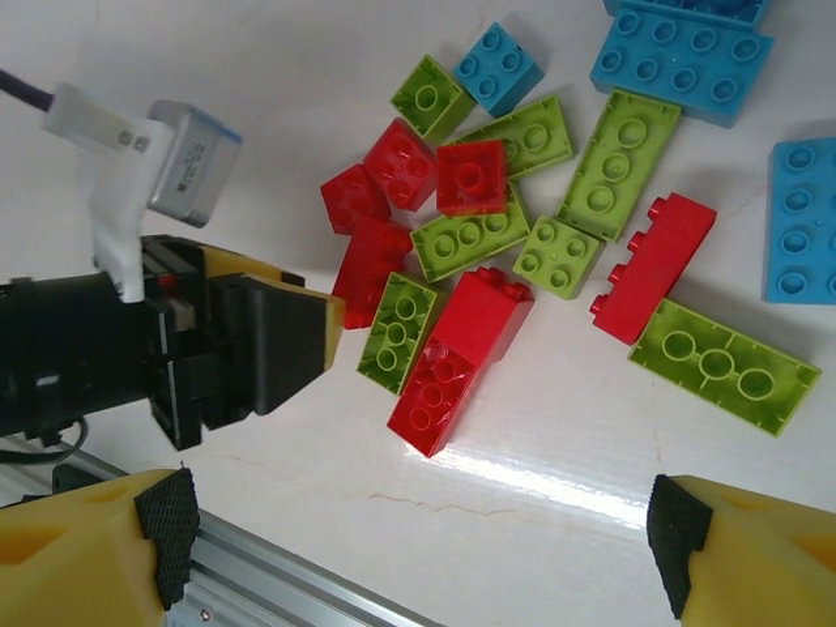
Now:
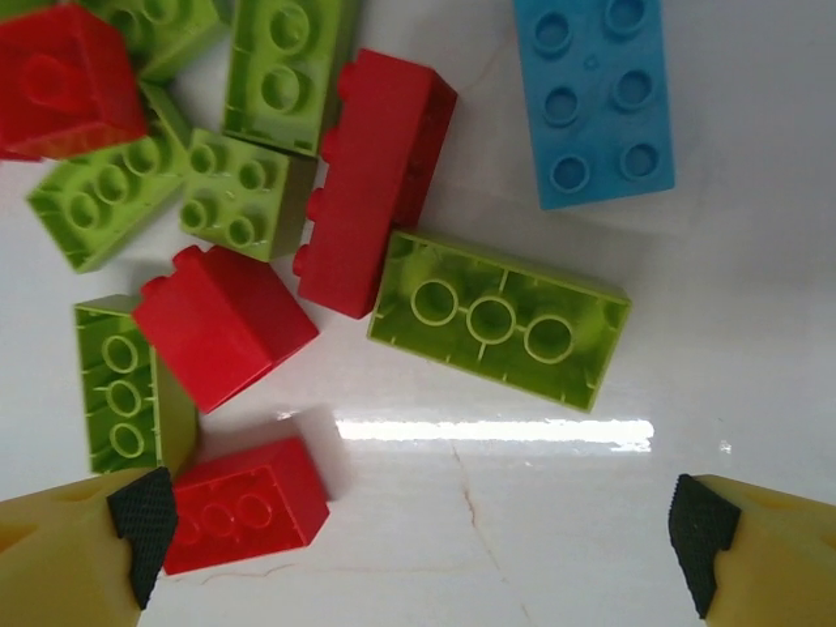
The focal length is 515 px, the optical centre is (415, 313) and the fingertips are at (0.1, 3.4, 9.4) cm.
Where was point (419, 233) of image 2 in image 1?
[677, 302]
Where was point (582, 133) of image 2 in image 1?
[806, 260]
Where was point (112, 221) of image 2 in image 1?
[459, 256]
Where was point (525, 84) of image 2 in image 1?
[772, 225]
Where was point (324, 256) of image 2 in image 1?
[616, 304]
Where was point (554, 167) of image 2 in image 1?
[782, 278]
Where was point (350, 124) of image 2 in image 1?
[654, 232]
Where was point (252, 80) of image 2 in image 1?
[578, 190]
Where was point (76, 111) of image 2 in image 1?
[480, 195]
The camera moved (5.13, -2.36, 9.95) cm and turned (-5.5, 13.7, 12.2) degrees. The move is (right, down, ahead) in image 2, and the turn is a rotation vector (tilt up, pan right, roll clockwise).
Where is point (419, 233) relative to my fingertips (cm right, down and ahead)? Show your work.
Same point in image 1: (677, 302)
Lens distortion: small
Corrected for the turn = (677, 302) rotated by (5.5, -13.7, -12.2) degrees = (527, 217)
Parallax in x = 527 - 419 = 108 px
Pixels from centre = 527 - 415 = 112 px
Depth = (focal length · move right - pixels from centre · move ahead) / parallax = (515 · 5.13 - 112 · 9.95) / 108 = (2641.95 - 1114.4) / 108 = 1527.55 / 108 = 14.1 cm
Right of the camera = (x - centre x) · depth / focal length = (419 - 415) · 14.1 / 515 = 0.1 cm
Down from the camera = (y - centre y) · depth / focal length = (233 - 313) · 14.1 / 515 = -2.2 cm
Offset = (right, down, depth) - fingertips = (0.1, -2.2, 14.1) - (0.1, 3.4, 9.4) = (0.0, -5.6, 4.7) cm
Between the fingers? no
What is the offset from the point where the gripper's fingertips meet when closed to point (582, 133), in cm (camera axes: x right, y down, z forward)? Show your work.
Same point in image 1: (806, 260)
Lens distortion: too large to triangulate
Estimated depth ≈ 12.2 cm
Right of the camera = (x - centre x) · depth / focal length = (582 - 415) · 12.2 / 515 = 4.0 cm
Down from the camera = (y - centre y) · depth / focal length = (133 - 313) · 12.2 / 515 = -4.3 cm
Offset = (right, down, depth) - fingertips = (4.0, -4.3, 12.2) - (0.1, 3.4, 9.4) = (3.9, -7.7, 2.8) cm
Between the fingers? no
